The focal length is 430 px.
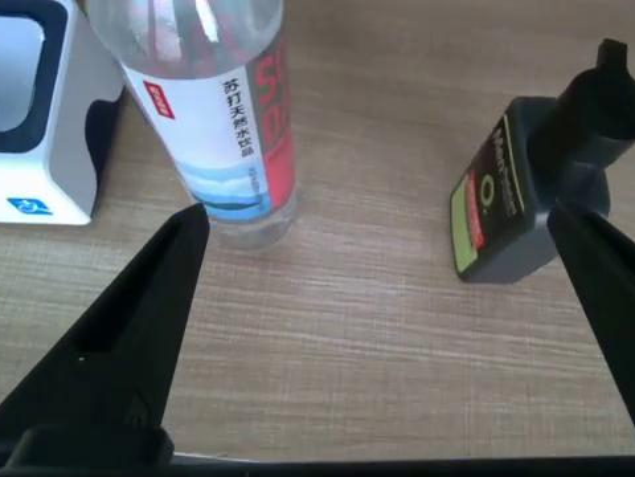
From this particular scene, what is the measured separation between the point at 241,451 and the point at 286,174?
5.59 inches

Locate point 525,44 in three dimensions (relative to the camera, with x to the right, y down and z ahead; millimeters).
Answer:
(163, -151, 321)

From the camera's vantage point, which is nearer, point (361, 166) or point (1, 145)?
point (1, 145)

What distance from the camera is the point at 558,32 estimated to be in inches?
12.91

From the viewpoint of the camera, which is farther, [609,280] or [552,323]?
[552,323]

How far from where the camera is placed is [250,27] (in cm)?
12.4

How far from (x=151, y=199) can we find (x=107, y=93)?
6.9cm

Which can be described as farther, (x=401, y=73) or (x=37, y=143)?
(x=401, y=73)

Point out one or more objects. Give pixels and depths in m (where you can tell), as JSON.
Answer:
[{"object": "green label", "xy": [502, 199], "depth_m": 0.191}, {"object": "clear water bottle", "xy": [218, 107]}]

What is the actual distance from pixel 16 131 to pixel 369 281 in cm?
19.3

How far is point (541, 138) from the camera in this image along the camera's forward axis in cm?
16.3

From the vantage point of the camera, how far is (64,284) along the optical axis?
0.805 ft

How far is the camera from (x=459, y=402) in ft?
0.753

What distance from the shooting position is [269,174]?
0.613 ft

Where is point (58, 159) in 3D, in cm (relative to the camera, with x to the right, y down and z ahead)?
(-12.8, -3.9, 21.8)

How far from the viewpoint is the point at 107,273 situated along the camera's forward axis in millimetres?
249

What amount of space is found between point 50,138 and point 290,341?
157mm

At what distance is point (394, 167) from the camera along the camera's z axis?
277 millimetres
